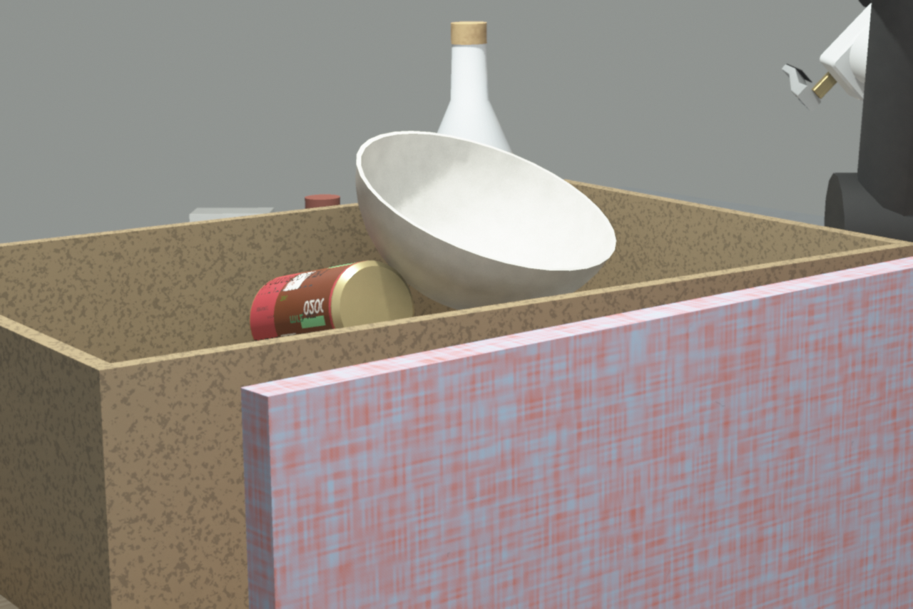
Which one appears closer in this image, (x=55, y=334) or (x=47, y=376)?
(x=47, y=376)

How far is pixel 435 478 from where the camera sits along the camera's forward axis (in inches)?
34.30

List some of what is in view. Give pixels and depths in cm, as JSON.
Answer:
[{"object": "bowl", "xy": [476, 218], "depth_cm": 148.8}]

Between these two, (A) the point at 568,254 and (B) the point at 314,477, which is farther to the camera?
(A) the point at 568,254

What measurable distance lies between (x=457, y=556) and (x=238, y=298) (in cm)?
67.0

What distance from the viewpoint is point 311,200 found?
1.697m

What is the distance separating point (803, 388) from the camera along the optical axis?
1016mm

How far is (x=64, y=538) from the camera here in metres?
1.112

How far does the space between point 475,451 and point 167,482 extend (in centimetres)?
25.3

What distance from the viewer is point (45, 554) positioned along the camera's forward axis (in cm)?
114.0

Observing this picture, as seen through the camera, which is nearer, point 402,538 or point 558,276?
point 402,538

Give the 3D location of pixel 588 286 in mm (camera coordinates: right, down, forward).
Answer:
(109, -15, 1668)

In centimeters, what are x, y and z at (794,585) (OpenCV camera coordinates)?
(17.3, 14.4, 103.5)

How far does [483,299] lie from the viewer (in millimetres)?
1353

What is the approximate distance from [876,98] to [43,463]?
78.4cm

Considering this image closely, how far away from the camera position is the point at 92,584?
3.566ft

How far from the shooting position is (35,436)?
1130 mm

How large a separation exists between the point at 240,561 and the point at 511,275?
0.316 meters
